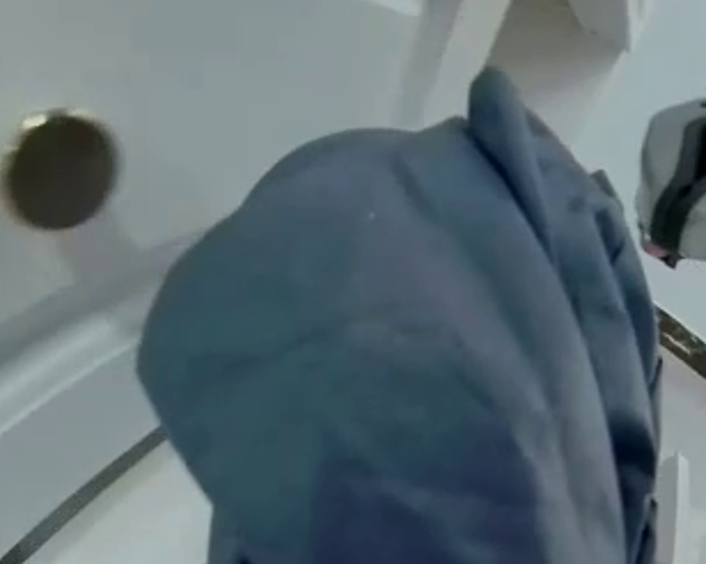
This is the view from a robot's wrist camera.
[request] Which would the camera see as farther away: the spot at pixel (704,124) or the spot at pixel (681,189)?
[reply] the spot at pixel (704,124)
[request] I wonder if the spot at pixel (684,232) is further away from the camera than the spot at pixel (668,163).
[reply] no
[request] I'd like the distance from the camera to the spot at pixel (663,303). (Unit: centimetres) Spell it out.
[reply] eighty centimetres
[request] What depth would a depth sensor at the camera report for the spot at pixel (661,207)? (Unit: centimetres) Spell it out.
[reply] nine centimetres
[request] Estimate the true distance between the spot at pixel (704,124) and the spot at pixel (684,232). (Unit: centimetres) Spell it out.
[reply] nine centimetres
